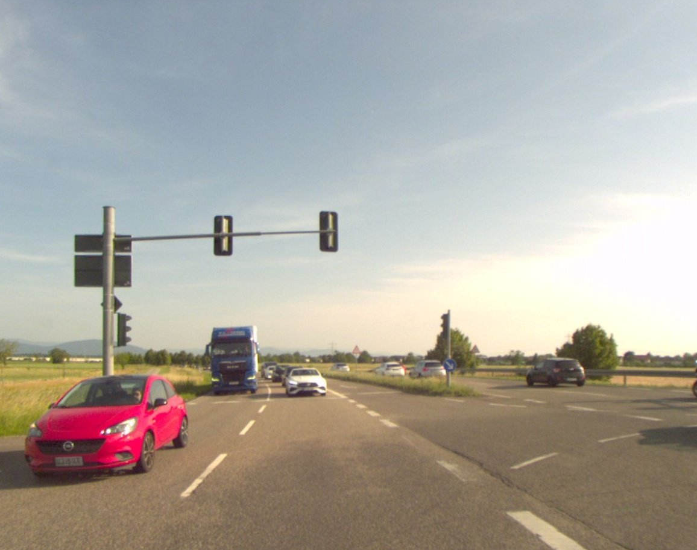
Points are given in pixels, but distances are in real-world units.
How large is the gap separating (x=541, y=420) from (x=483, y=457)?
5776mm

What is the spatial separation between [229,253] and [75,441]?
12619 millimetres

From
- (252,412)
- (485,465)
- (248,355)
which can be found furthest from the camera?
(248,355)

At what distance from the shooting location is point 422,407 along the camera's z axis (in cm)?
1850

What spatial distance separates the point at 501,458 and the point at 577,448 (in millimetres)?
1729

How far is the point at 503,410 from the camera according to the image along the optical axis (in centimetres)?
1681

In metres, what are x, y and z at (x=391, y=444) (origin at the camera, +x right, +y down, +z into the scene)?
(0.86, 3.37, 10.57)

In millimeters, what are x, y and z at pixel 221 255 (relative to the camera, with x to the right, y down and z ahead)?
(-4389, -608, 19080)

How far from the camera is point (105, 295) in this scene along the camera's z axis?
18.3 meters

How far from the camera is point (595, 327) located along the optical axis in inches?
1945

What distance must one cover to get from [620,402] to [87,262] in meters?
18.7

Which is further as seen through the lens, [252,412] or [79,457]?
[252,412]

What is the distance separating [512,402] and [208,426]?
10.9 metres

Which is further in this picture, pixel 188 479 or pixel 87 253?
pixel 87 253

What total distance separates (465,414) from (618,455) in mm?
7349

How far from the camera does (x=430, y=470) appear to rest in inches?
314

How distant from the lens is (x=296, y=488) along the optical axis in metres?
7.01

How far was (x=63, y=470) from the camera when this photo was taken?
6.88 m

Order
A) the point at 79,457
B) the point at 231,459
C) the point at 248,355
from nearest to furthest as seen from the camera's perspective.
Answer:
the point at 79,457 < the point at 231,459 < the point at 248,355

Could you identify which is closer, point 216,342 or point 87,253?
point 87,253

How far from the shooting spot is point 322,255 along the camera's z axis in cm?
2074

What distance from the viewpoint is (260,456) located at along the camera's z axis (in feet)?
31.2

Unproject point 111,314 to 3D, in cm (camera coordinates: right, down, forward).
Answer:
(-805, 133, 1826)
